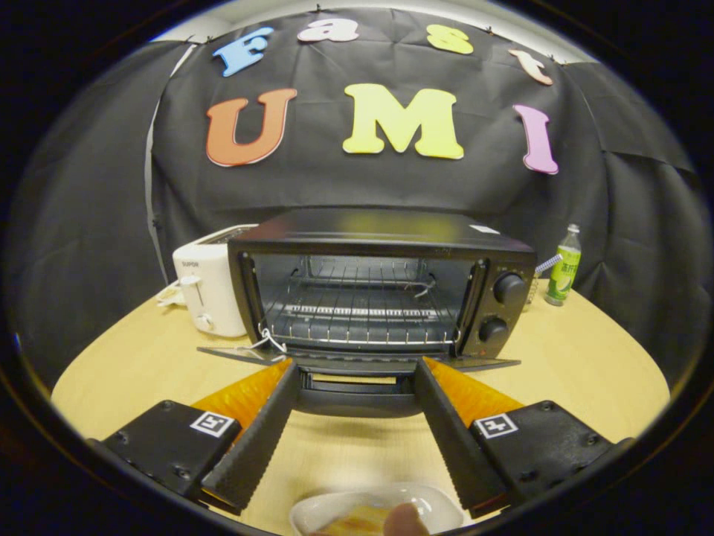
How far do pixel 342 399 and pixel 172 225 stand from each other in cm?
87.3

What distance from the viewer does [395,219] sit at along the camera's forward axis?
34.1cm

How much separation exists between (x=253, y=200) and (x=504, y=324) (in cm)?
68.5

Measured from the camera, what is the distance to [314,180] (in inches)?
24.28

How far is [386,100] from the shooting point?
54.6 centimetres

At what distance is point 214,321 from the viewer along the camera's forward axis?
1.029 ft

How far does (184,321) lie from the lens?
1.192 feet

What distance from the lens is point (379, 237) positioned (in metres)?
0.23

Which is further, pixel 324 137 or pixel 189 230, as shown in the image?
pixel 189 230

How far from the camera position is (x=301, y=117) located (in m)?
0.56

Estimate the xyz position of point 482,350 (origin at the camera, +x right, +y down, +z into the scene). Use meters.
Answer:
(0.153, 0.115, 0.248)

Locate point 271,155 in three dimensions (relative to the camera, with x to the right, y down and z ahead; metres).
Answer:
(-0.251, -0.373, 0.591)

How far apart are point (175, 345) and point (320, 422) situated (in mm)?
288

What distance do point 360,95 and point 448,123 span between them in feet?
0.94

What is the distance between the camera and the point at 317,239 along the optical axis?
0.22 meters

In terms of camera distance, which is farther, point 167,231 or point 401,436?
point 167,231

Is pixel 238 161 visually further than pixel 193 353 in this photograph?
Yes
